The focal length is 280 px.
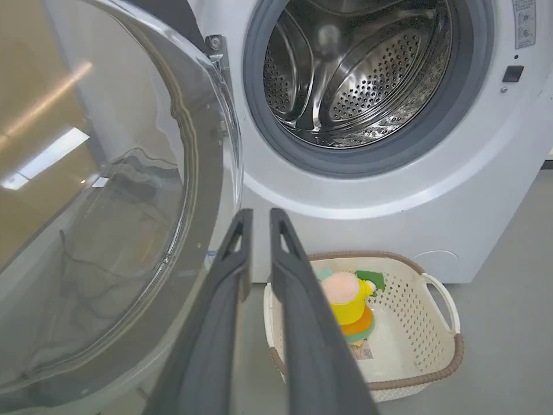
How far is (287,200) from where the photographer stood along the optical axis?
535 millimetres

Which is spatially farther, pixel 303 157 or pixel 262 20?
pixel 303 157

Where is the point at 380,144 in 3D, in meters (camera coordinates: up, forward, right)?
(0.110, 0.499, 0.182)

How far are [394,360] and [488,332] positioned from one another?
221mm

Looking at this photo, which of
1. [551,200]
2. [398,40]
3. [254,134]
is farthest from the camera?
[551,200]

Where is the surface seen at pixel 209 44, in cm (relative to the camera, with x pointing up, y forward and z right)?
(22.2, 37.2, -9.1)

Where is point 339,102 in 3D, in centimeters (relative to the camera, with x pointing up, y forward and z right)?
(29.8, 79.8, 17.6)

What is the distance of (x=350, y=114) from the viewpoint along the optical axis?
0.815 meters

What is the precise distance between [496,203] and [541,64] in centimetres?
23.3

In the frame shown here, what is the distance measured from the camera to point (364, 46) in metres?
0.709

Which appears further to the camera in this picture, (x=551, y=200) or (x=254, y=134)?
(x=551, y=200)

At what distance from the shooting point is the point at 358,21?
0.674m

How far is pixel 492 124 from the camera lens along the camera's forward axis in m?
0.432

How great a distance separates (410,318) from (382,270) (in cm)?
10.5

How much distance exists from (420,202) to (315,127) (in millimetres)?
426

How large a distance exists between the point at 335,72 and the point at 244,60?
432 millimetres

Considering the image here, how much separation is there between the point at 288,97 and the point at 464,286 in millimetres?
660

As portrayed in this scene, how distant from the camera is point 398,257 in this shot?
564mm

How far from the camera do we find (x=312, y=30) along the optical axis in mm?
684

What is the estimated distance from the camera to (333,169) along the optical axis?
49.8 cm

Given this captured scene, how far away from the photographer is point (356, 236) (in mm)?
569

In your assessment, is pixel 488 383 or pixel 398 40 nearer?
pixel 488 383

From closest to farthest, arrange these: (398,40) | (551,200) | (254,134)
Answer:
(254,134)
(398,40)
(551,200)
